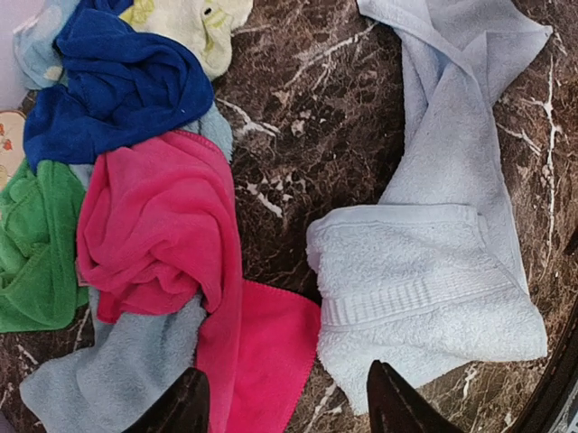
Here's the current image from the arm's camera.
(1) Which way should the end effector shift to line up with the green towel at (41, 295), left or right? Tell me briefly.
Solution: Left!
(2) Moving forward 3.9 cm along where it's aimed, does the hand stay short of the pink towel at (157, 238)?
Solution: Yes.
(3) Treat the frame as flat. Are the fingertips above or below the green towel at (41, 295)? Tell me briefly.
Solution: In the frame, the fingertips are below the green towel at (41, 295).
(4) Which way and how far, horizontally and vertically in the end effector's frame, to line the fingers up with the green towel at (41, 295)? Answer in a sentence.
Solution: Move 21.2 cm left and 5.9 cm down.
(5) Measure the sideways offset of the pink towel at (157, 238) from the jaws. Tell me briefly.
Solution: 7.3 cm left, roughly.
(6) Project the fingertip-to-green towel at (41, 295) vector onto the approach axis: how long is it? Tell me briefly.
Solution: Estimated 9.8 cm.
